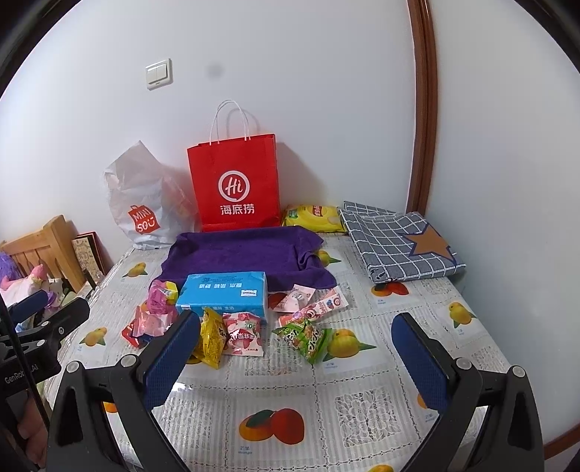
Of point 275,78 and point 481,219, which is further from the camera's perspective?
point 275,78

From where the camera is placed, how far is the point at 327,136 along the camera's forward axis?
631 mm

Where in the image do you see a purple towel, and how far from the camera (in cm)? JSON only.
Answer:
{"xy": [243, 255], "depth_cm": 56.6}

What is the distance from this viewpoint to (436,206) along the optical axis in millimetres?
622

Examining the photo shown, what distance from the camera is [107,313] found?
38.2cm

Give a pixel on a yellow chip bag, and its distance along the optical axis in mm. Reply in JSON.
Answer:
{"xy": [314, 217], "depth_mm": 655}

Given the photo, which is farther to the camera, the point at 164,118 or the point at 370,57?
the point at 164,118

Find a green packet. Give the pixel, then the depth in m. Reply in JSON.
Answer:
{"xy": [306, 337], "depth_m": 0.308}

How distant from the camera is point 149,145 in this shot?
0.596 meters

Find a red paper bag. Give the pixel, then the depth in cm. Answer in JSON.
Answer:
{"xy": [234, 183], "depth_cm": 57.2}

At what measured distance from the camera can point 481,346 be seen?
26.4 centimetres

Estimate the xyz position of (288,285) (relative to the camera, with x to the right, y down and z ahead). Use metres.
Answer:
(-0.002, 0.099, 0.450)

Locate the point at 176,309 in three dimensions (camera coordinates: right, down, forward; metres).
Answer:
(-0.203, 0.127, 0.357)

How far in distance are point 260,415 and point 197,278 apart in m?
0.264

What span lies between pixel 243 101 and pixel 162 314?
571 millimetres

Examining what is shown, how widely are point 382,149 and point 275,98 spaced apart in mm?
360

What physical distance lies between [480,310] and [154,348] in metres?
0.634

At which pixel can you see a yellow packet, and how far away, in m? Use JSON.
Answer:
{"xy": [211, 339], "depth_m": 0.304}

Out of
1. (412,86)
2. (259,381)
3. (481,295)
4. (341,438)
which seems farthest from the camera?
(412,86)

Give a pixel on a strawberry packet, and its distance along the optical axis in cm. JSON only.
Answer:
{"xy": [243, 337], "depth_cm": 32.5}

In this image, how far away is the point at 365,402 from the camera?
235 millimetres

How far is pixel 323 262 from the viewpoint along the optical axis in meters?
0.529

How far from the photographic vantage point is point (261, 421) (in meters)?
0.223
